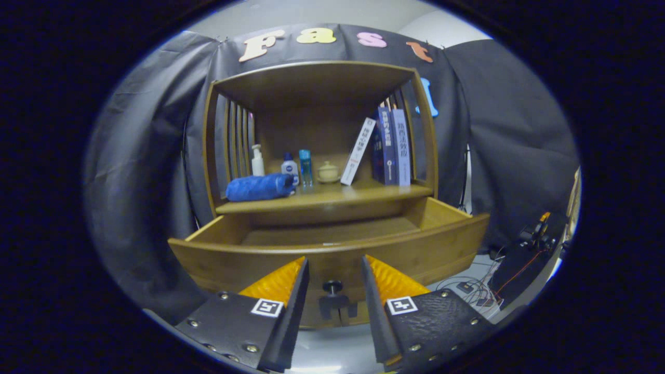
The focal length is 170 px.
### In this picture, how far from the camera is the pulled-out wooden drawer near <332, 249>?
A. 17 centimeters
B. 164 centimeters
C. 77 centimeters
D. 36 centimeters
A.

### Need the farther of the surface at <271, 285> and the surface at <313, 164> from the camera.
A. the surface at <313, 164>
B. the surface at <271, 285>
A.

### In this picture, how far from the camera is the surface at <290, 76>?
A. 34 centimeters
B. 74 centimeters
A.

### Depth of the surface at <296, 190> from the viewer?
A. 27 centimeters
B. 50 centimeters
B.

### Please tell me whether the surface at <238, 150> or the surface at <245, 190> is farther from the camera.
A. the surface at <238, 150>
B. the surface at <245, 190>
A.

